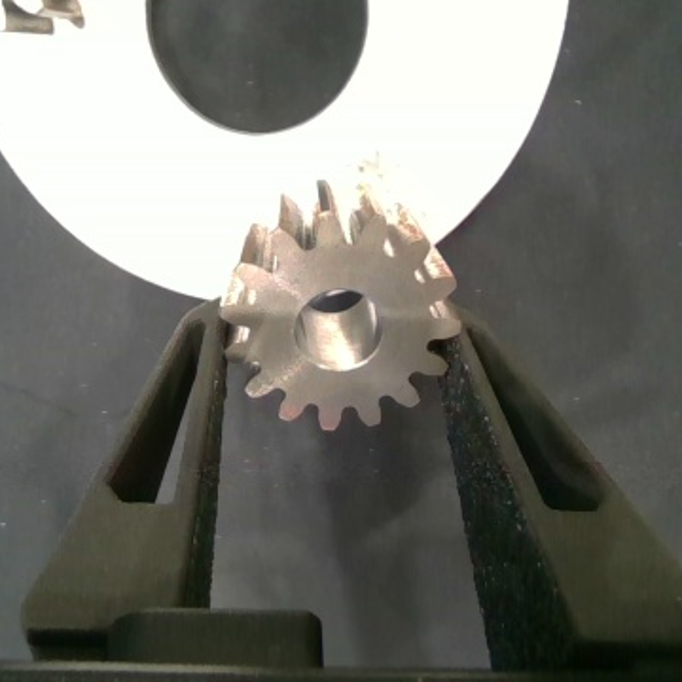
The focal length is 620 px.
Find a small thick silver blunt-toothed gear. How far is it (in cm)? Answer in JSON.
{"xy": [323, 273], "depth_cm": 10.2}
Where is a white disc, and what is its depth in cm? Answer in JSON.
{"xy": [158, 182], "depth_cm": 15.3}
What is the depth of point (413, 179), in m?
0.152
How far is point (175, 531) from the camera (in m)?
0.073
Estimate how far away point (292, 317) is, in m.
0.106
